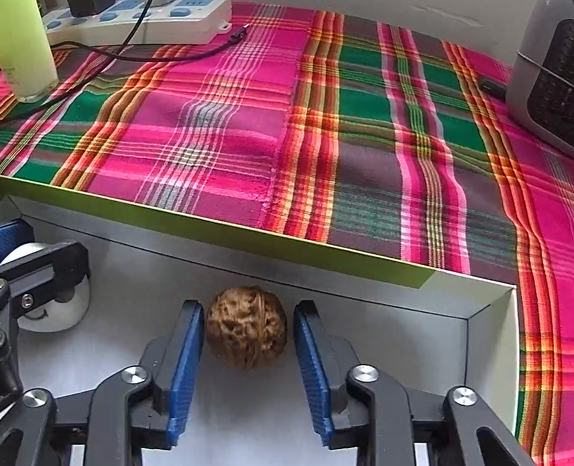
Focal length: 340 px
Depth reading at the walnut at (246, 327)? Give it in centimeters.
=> 10 centimetres
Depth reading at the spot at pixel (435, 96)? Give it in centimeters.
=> 23 centimetres
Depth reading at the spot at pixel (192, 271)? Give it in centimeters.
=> 14 centimetres
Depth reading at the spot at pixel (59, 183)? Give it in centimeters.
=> 16 centimetres
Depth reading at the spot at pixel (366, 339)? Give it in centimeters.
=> 13 centimetres
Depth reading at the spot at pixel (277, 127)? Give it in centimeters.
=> 19 centimetres
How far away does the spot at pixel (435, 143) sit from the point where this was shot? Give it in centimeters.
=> 20 centimetres
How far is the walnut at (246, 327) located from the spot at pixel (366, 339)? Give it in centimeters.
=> 5 centimetres
